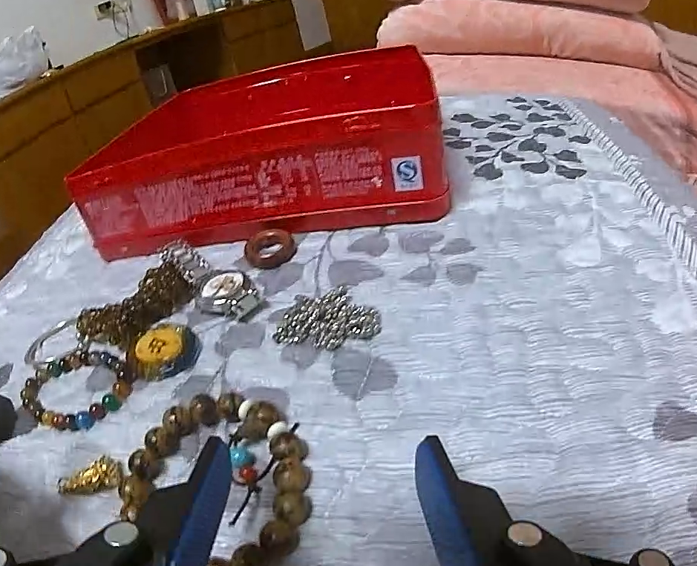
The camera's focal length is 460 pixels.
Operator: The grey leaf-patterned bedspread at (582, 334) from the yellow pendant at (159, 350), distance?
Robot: The distance is about 184 mm.
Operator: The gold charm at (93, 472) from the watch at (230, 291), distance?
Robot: The distance is about 110 mm.
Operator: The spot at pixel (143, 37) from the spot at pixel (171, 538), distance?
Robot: The distance is about 2072 mm.
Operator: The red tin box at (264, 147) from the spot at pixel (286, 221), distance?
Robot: The distance is about 47 mm.
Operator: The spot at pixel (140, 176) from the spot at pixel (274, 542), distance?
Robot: The distance is about 221 mm.
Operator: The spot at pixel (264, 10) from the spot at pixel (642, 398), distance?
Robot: The distance is about 2764 mm.
